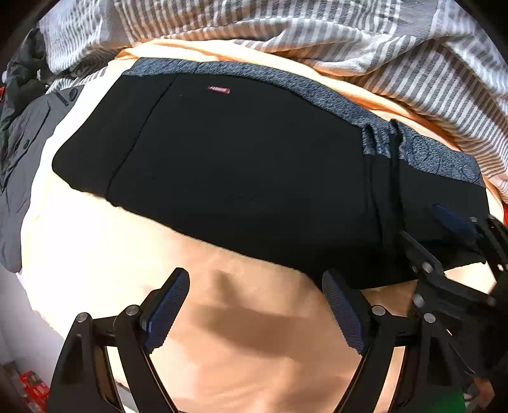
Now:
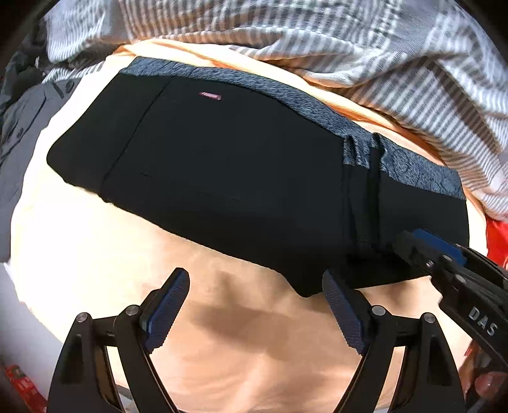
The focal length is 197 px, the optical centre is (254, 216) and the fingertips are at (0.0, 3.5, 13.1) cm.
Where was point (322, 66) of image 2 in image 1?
[331, 55]
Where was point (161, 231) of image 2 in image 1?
[174, 234]
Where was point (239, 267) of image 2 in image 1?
[259, 268]
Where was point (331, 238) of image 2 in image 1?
[354, 231]
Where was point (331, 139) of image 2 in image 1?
[349, 129]
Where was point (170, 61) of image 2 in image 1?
[173, 59]
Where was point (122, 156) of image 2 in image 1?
[127, 158]
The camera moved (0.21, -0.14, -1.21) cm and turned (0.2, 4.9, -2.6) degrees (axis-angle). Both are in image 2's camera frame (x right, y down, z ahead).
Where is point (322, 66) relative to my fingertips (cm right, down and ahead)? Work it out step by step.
In image 1: (331, 55)
Lens distortion: too large to triangulate
Depth ≈ 19.1 cm
Right of the camera ≈ 8.8 cm
Down from the camera ≈ -19.8 cm
From the fingertips = (right, down, depth) - fingertips = (8.8, -19.8, 19.1) - (0.0, 3.5, 13.1) = (8.8, -23.3, 6.0) cm
Between the fingers? no
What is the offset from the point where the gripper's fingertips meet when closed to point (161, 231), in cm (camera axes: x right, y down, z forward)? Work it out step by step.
In image 1: (174, 234)
Lens distortion: small
With the camera's turn undone = (174, 234) rotated by (-0.2, -4.9, 2.6) degrees = (153, 231)
Parallax in x = 153 - 161 = -8 px, too small to triangulate
Depth ≈ 15.9 cm
Right of the camera ≈ -8.3 cm
Down from the camera ≈ 1.3 cm
From the fingertips = (right, down, depth) - fingertips = (-8.3, 1.3, 15.9) - (0.0, 3.5, 13.1) = (-8.3, -2.2, 2.8) cm
Between the fingers? no
